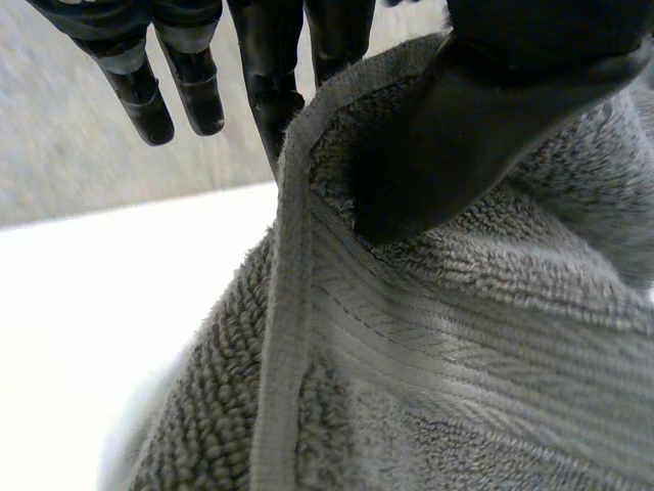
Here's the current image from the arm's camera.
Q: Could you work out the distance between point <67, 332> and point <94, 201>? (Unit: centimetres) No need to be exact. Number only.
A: 37
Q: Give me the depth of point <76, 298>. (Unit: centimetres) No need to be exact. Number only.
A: 34
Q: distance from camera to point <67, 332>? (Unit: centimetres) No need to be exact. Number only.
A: 29
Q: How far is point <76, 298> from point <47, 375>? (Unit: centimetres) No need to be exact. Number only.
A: 11
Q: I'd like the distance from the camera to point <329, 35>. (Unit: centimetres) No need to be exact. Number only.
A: 13
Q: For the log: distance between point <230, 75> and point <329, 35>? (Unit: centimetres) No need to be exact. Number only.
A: 55
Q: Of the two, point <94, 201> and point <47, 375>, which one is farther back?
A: point <94, 201>
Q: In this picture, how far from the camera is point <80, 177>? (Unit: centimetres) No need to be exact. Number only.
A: 58
